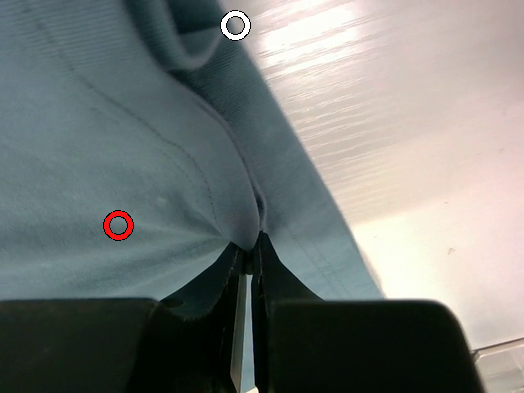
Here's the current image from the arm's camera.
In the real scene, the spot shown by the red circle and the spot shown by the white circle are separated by 3.5 inches, point to point.
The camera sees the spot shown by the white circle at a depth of 3.6 inches.
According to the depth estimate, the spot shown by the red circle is 5.2 inches from the camera.
